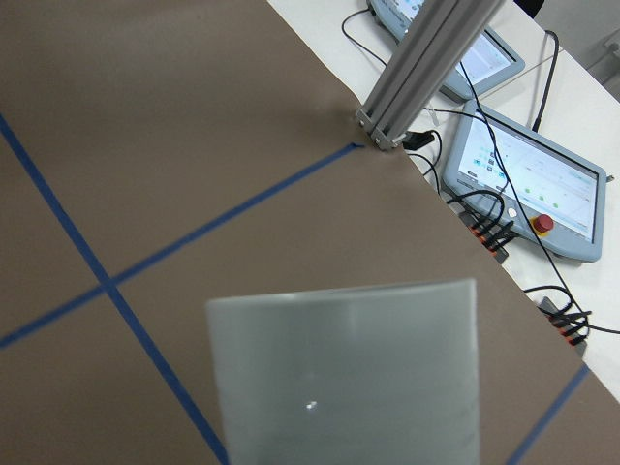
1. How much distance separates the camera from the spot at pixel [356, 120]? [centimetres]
60.7 cm.
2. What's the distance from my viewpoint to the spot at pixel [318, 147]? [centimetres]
57.7 cm.
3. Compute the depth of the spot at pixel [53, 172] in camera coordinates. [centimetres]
46.5 cm.
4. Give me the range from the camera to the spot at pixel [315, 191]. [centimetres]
54.7 cm.
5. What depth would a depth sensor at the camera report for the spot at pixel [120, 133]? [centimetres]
50.6 cm.
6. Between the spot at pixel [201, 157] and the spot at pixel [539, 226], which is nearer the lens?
The spot at pixel [201, 157].
